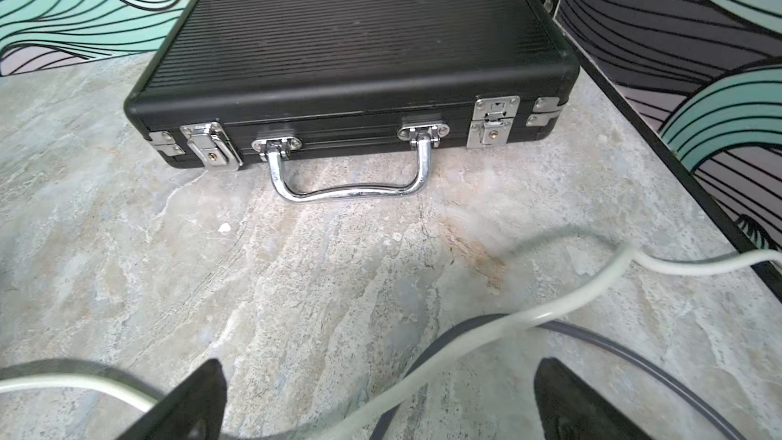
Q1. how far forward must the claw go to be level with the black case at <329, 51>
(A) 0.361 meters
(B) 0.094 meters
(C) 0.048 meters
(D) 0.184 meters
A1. D

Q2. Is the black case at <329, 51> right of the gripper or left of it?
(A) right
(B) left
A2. B

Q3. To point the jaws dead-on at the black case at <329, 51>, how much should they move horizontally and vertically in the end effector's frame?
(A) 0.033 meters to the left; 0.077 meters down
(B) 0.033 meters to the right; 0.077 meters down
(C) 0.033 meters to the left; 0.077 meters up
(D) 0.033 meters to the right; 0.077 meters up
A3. C

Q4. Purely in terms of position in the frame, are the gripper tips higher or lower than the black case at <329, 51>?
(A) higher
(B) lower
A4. B

